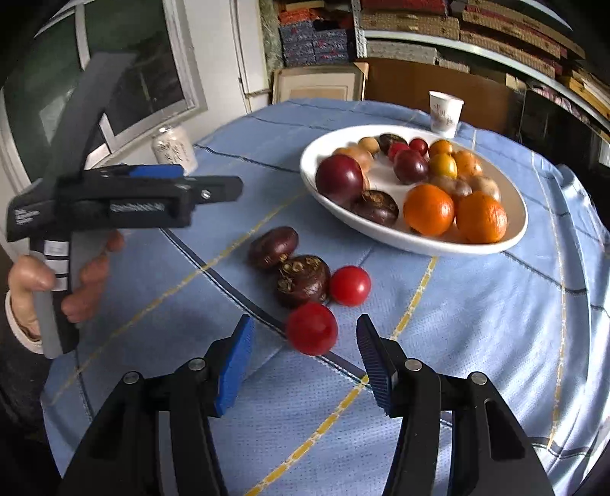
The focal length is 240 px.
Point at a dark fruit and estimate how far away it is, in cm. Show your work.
Pixel: (276, 245)
Edges: (249, 263), (297, 233)
Size in the image = sqrt((297 - 249)**2 + (263 - 233)**2) = 57 px
Actual size ~ 4.3 cm
Depth = focal length * actual size / size in the image = 240 * 4.3 / 57 = 18.1 cm
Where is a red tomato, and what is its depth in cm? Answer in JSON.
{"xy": [312, 324], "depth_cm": 12.9}
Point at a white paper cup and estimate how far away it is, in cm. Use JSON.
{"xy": [445, 107], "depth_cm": 31.8}
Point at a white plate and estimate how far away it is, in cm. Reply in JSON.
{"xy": [382, 178], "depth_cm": 25.0}
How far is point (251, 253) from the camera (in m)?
0.178
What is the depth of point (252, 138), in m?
0.404
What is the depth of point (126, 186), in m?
0.084
